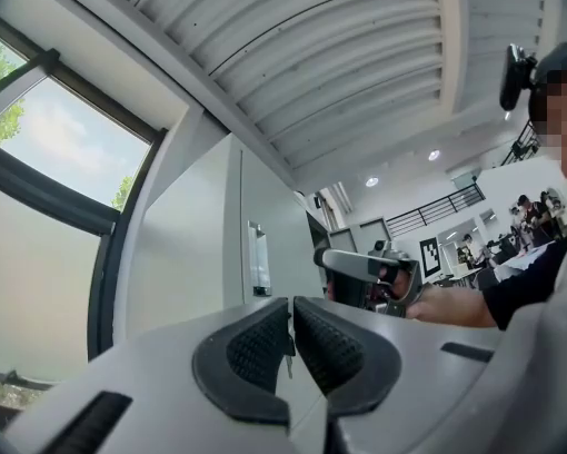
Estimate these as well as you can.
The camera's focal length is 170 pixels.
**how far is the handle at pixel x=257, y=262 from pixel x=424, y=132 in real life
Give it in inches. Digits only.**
75.9

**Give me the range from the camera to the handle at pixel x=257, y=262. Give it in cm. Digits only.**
23.1

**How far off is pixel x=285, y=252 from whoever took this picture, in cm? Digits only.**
31.1

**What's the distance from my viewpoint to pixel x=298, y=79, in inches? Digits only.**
38.9

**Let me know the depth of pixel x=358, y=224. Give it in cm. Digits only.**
68.9

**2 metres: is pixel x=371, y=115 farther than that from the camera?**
no

